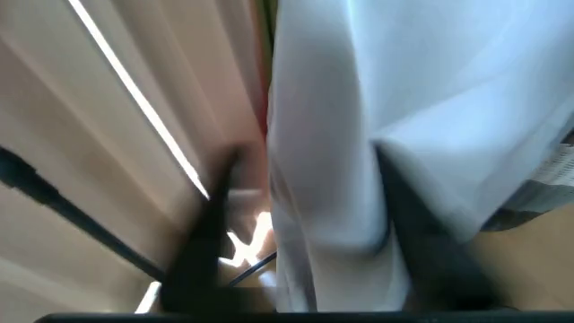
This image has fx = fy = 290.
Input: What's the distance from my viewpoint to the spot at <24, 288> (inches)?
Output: Looks like 26.0 in.
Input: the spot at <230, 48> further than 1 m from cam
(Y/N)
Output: N
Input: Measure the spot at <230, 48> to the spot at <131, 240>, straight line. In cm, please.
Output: About 54.4 cm.
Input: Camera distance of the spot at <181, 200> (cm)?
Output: I'd say 76.8 cm.
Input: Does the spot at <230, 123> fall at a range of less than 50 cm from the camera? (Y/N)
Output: N
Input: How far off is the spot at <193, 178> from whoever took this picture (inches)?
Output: That's 28.3 in.
